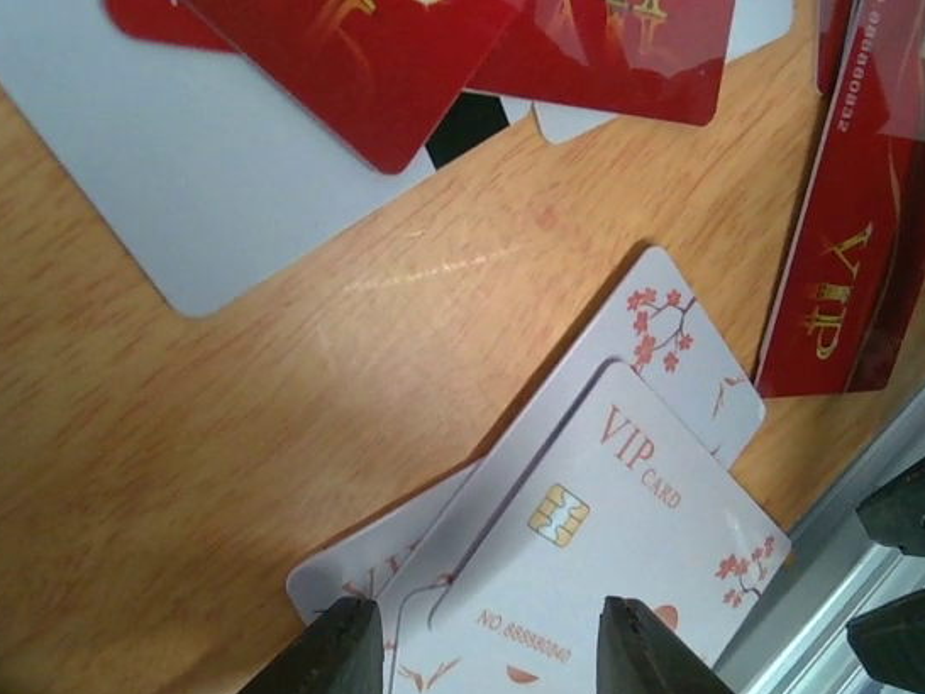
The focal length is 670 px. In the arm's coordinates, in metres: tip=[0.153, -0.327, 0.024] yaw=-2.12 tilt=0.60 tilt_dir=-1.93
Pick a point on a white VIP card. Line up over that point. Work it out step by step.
White VIP card: at (624, 510)
Where the gripper would land: (443, 585)
Error right in the picture ≈ 0.038 m
Error up in the picture ≈ 0.002 m
Picture right, in the arm's axes = (cos(yaw), sin(yaw)) = (cos(-2.12), sin(-2.12)) = (-0.522, -0.853)
Picture up, in the arm's axes = (-sin(yaw), cos(yaw)) = (0.853, -0.522)
Move = error right · picture right + error up · picture up = 0.038 · (-0.522, -0.853) + 0.002 · (0.853, -0.522) = (-0.018, -0.033) m
Goal = tip + move = (0.153, -0.327) + (-0.018, -0.033) = (0.135, -0.360) m
Length of the move = √((-0.018)² + (-0.033)²) = 0.038 m
Lined up before moving (within 0.02 m)? 0.038 ≥ 0.02, so no
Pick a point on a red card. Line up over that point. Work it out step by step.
Red card: at (624, 56)
Where the gripper would land: (443, 585)
Error right in the picture ≈ 0.031 m
Error up in the picture ≈ 0.078 m
Picture right, in the arm's axes = (cos(yaw), sin(yaw)) = (cos(-2.12), sin(-2.12)) = (-0.522, -0.853)
Picture up, in the arm's axes = (-sin(yaw), cos(yaw)) = (0.853, -0.522)
Move = error right · picture right + error up · picture up = 0.031 · (-0.522, -0.853) + 0.078 · (0.853, -0.522) = (0.050, -0.067) m
Goal = tip + move = (0.153, -0.327) + (0.050, -0.067) = (0.203, -0.394) m
Length of the move = √(0.050² + (-0.067)²) = 0.084 m
Lined up before moving (within 0.02 m)? 0.084 ≥ 0.02, so no
